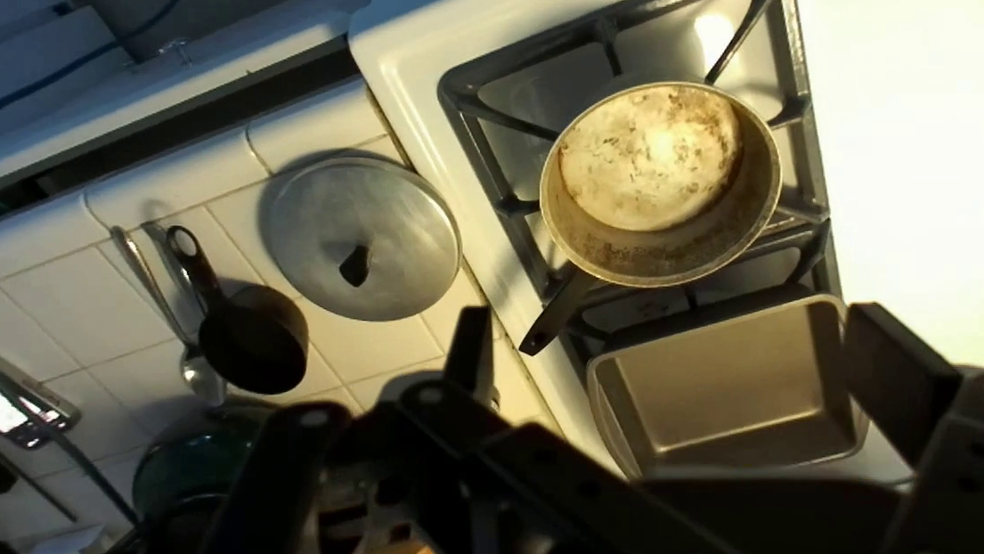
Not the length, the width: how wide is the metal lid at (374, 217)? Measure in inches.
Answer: It's about 6.2in across.
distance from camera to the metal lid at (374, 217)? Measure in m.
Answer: The camera is 0.517m from the metal lid at (374, 217).
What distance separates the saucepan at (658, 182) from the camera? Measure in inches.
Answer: Somewhere near 19.8in.
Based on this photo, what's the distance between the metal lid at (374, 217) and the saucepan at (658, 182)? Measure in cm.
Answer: ~22.5cm
